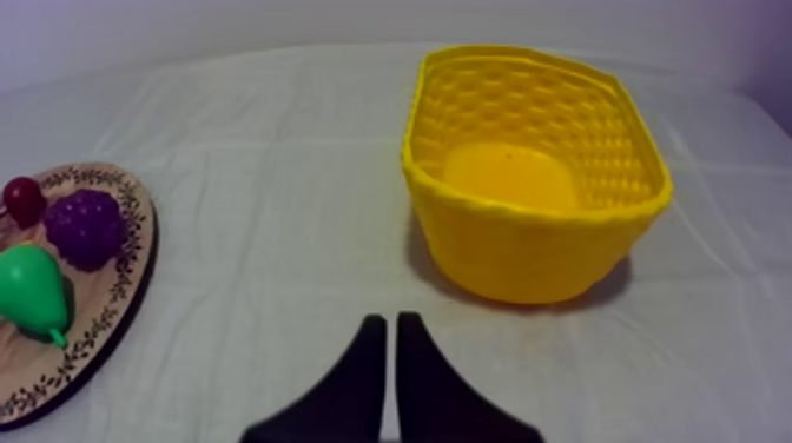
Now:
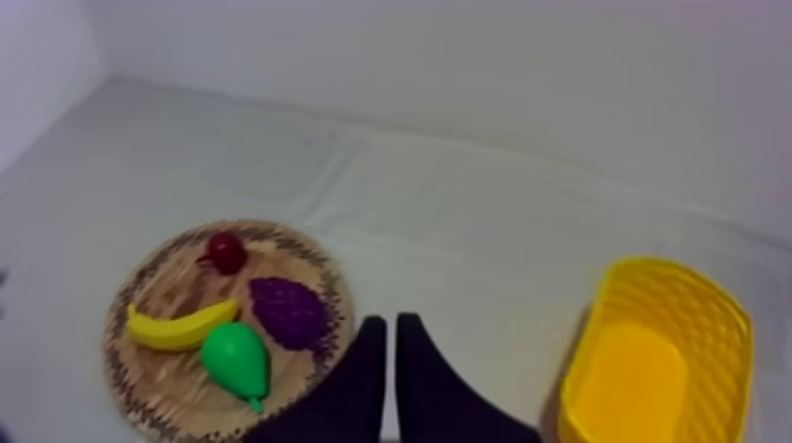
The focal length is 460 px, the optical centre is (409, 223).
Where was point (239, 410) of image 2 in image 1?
[44, 354]
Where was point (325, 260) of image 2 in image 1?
[123, 176]
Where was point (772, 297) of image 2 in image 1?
[636, 105]
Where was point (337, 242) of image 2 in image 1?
[136, 160]
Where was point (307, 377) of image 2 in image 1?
[111, 289]
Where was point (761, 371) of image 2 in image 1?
hidden
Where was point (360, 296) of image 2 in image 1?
[163, 198]
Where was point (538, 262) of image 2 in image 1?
[356, 119]
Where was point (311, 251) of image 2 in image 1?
[109, 173]
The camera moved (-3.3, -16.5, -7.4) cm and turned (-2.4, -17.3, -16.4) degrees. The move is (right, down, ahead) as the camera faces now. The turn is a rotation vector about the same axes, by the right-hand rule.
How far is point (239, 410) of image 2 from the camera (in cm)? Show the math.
In image 1: (44, 354)
Lens distortion: too large to triangulate
Estimated depth ≈ 39.8 cm
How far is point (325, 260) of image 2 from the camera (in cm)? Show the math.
In image 1: (123, 176)
Lens distortion: too large to triangulate
Estimated depth ≈ 51.3 cm
